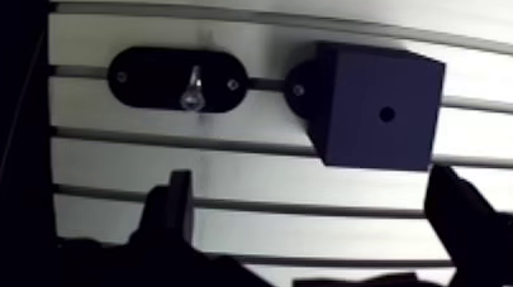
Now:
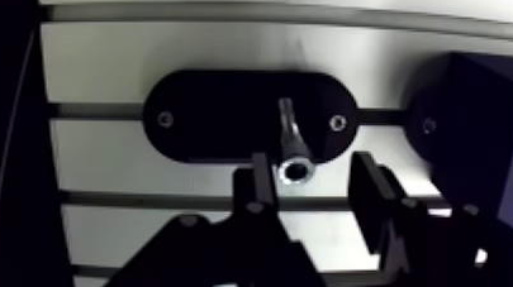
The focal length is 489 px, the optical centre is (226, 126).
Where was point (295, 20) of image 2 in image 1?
[209, 18]
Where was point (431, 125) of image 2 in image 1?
[300, 90]
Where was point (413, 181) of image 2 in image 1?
[295, 134]
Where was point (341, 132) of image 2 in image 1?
[235, 91]
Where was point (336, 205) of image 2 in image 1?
[237, 147]
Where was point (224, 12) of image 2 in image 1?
[164, 11]
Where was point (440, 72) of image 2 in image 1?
[310, 55]
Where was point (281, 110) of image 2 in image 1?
[193, 73]
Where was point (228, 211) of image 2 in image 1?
[163, 146]
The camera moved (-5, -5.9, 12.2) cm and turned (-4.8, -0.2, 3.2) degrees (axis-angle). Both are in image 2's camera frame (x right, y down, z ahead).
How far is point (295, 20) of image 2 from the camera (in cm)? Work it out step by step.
Same point in image 1: (209, 18)
Lens distortion: small
With the camera's turn undone = (209, 18) rotated by (4.8, 0.2, -3.2) degrees = (203, -25)
Disparity in x = 203 − 295 = -92 px
Pixels from centre = 203 − 226 = -23 px
Depth = (focal length × move right − pixels from centre × move ahead) / disparity = (489 × (-5) − (-23) × 12.2) / (-92) = (-2445 − (-280.6)) / (-92) = -2164.4 / (-92) = 23.5 cm
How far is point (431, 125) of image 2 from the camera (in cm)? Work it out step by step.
Same point in image 1: (300, 90)
Lens distortion: too large to triangulate
Estimated depth ≈ 23.2 cm
